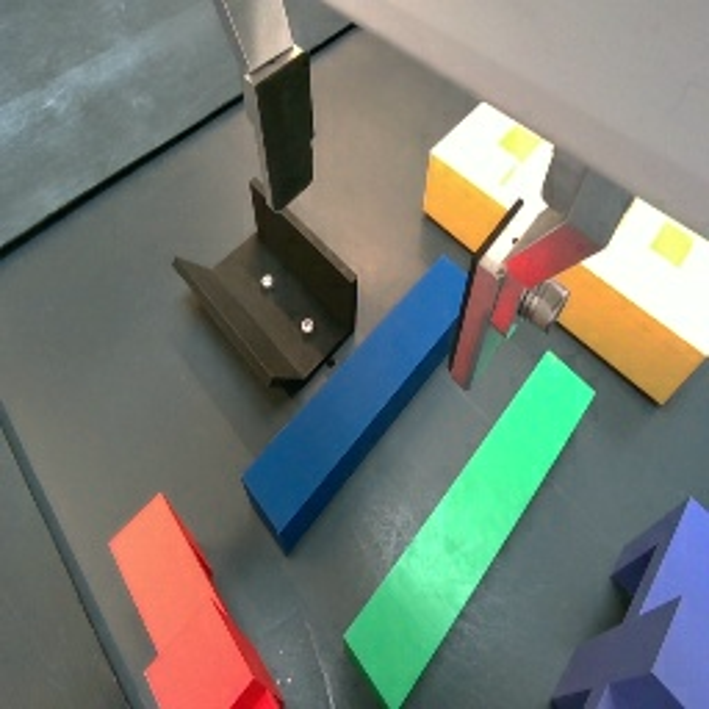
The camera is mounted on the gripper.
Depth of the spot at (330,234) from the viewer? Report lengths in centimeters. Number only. 40
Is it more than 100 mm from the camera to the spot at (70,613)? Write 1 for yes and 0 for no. 1
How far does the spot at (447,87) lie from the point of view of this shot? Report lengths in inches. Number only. 20
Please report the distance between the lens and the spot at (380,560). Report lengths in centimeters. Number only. 28
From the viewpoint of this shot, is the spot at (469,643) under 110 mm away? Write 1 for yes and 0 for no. 0
